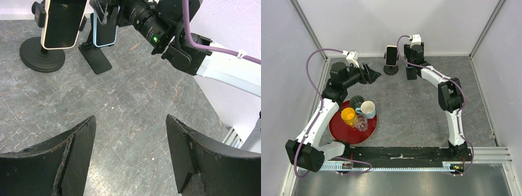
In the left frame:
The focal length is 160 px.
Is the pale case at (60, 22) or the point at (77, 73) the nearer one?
The pale case at (60, 22)
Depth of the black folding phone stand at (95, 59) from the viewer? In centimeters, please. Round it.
53 cm
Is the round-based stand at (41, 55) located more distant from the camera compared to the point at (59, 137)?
Yes
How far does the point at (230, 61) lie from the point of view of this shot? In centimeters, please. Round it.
30 cm
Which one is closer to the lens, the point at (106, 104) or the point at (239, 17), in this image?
The point at (106, 104)
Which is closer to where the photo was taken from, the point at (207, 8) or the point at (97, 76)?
The point at (97, 76)
